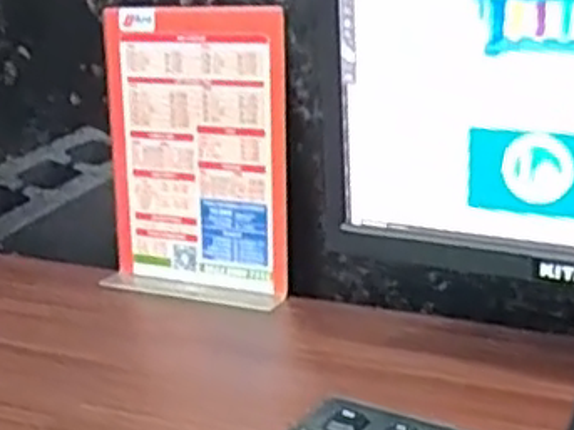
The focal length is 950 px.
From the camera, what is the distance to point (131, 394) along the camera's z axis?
648 mm

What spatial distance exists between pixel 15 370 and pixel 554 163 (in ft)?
1.222

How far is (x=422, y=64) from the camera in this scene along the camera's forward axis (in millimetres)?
530

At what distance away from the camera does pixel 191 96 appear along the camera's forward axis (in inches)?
28.09

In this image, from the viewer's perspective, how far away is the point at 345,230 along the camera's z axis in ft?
1.932

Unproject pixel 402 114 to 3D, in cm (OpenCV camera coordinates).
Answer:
(6.5, -5.7, 54.5)

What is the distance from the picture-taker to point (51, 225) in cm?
84.8

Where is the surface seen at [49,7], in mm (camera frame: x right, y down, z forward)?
(-189, -165, 754)

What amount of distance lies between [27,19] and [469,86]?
406 mm

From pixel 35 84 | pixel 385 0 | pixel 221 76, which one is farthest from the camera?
pixel 35 84

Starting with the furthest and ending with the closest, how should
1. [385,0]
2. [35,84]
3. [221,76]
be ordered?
[35,84], [221,76], [385,0]

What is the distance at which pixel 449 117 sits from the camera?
1.745ft

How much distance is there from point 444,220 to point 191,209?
24.4 centimetres

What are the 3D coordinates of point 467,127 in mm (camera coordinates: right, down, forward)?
(99, -48, 529)

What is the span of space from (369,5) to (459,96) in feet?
0.235

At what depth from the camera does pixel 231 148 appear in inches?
27.79

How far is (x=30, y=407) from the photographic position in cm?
59.5

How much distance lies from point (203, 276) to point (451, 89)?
0.962ft

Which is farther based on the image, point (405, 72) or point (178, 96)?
point (178, 96)

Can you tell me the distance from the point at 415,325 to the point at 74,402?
24.9 centimetres

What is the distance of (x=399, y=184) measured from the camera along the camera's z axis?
0.560 m

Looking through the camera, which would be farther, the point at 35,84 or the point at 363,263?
the point at 35,84
